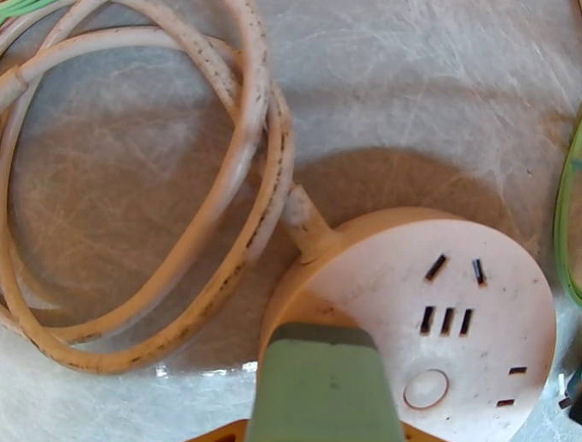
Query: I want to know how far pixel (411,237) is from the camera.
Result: Roughly 0.086 m.
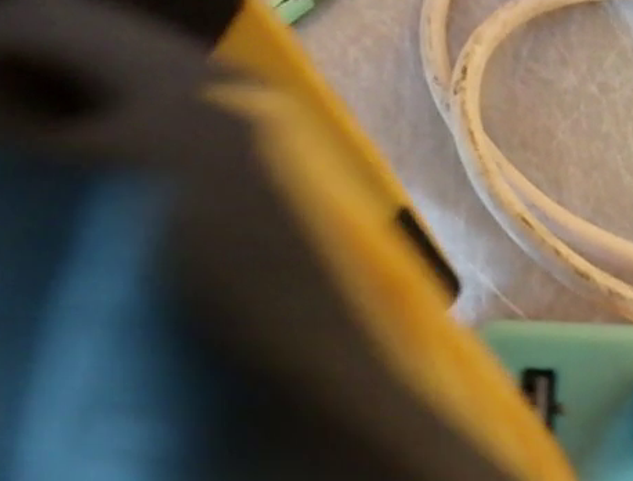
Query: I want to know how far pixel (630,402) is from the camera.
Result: Roughly 0.069 m.
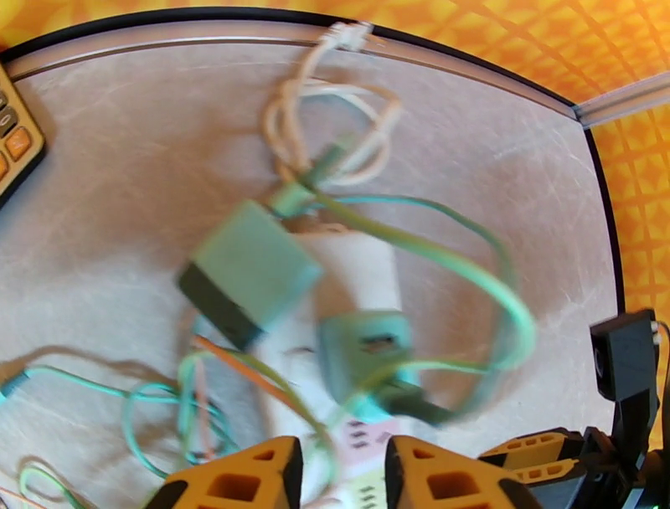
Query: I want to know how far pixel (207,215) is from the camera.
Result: Roughly 0.175 m.
